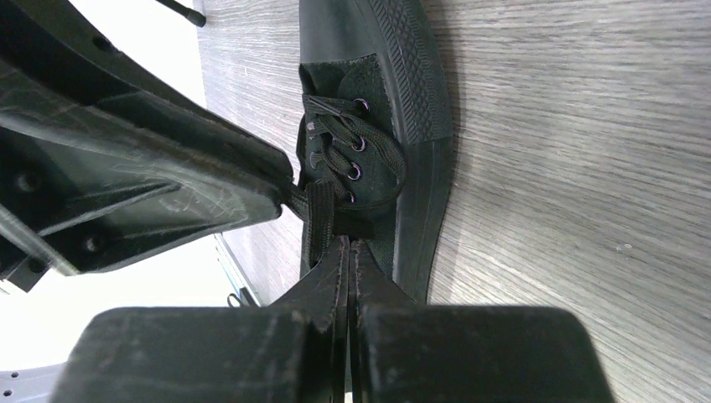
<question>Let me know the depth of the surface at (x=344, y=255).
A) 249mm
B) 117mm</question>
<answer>B</answer>
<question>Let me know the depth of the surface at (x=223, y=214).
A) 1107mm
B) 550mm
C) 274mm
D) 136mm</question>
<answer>D</answer>
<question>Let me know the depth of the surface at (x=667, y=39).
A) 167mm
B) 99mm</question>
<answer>B</answer>
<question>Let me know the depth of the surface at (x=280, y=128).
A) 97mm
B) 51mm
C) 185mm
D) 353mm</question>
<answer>D</answer>
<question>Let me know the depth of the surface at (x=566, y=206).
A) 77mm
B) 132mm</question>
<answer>B</answer>
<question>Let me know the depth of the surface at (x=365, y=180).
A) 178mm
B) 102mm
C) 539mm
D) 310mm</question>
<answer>A</answer>
